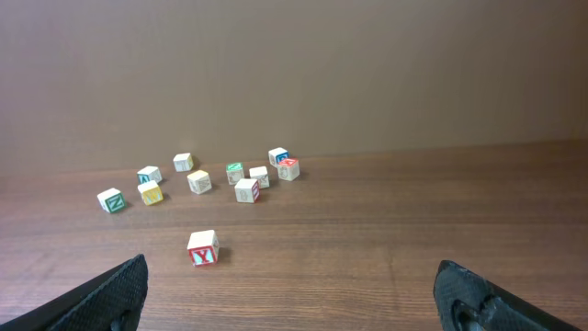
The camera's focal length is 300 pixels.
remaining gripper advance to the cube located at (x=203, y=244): 22 centimeters
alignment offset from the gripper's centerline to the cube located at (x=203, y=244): left 11 centimeters, then down 17 centimeters
